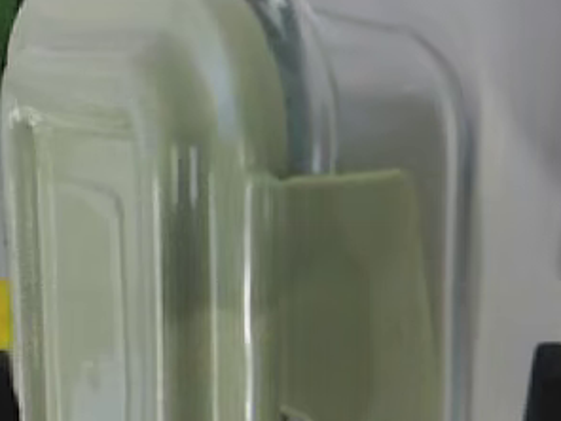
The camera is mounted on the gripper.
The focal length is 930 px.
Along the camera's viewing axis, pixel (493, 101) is 0.162 metres out.
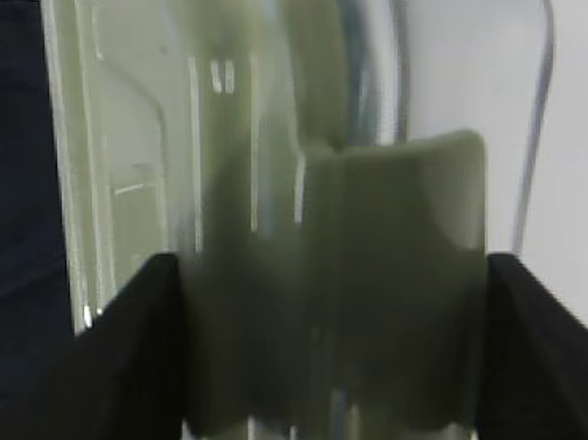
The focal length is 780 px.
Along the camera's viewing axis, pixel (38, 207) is 0.390 metres out.
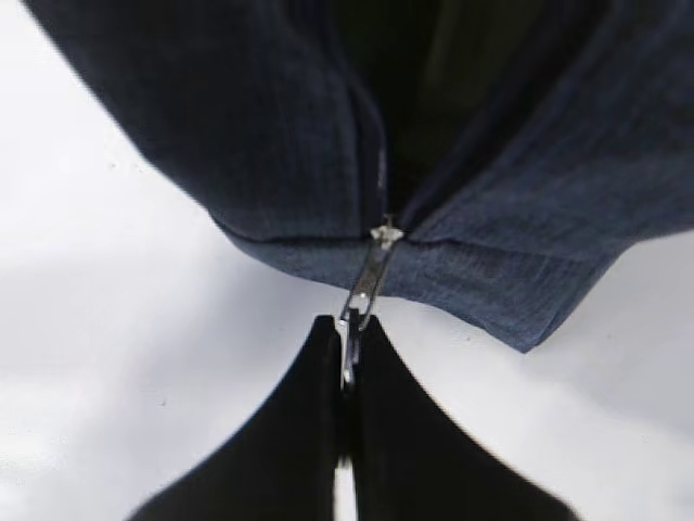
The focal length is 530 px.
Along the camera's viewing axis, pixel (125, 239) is 0.258 metres out.
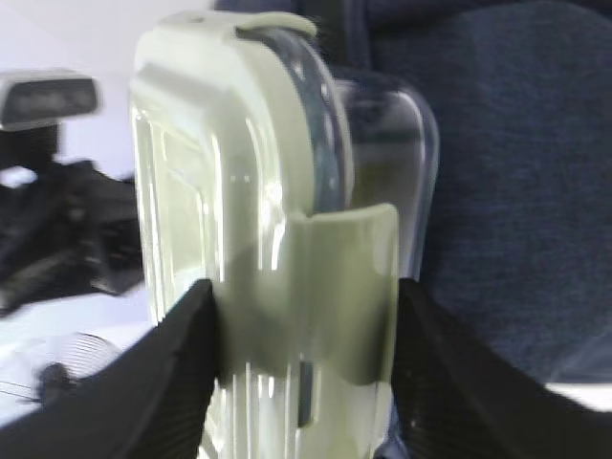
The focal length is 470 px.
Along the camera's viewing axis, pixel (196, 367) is 0.093 metres out.
